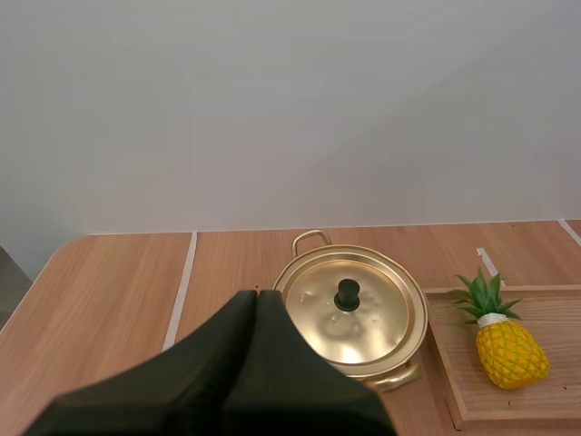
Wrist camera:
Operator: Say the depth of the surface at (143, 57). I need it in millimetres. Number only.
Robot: 396
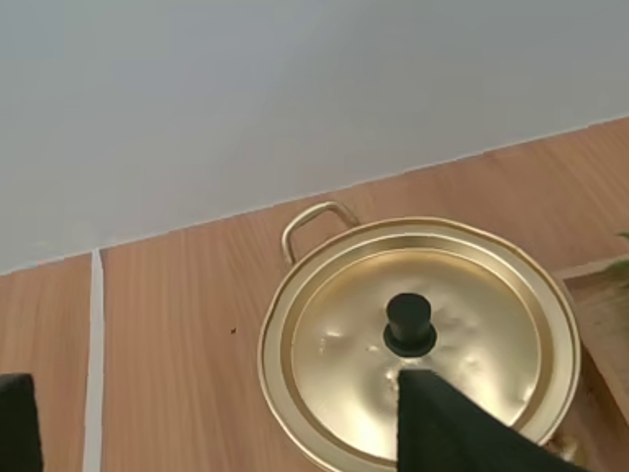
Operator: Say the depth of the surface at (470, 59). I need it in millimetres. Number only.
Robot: 465
